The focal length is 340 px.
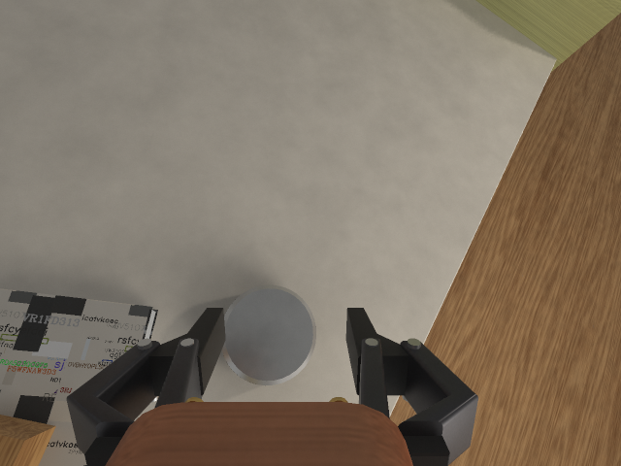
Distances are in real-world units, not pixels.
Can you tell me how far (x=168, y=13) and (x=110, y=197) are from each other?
0.834 ft

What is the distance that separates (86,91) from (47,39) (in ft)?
0.26

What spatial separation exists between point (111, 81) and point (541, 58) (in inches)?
25.49

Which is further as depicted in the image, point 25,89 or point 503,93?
point 503,93

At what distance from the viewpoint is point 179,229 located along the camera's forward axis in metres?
0.34

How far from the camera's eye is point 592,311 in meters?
1.21

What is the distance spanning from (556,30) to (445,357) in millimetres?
855

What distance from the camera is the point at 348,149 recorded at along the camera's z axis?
1.373 feet

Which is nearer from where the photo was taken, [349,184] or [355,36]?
[349,184]

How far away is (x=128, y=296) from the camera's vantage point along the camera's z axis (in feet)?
1.02

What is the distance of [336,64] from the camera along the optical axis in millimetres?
458

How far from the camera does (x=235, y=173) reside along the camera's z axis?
374 mm

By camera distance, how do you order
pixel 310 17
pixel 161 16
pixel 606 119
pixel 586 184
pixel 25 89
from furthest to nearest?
pixel 606 119, pixel 586 184, pixel 310 17, pixel 161 16, pixel 25 89

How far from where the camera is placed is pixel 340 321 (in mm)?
348

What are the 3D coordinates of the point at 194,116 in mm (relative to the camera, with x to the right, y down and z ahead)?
(-131, -133, 384)

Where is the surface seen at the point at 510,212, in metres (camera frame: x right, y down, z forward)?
(0.750, -0.078, 1.270)

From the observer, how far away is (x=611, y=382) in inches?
44.69

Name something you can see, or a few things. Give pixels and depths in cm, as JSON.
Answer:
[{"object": "book", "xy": [60, 357], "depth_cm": 26.3}, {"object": "can", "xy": [269, 335], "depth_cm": 29.4}]
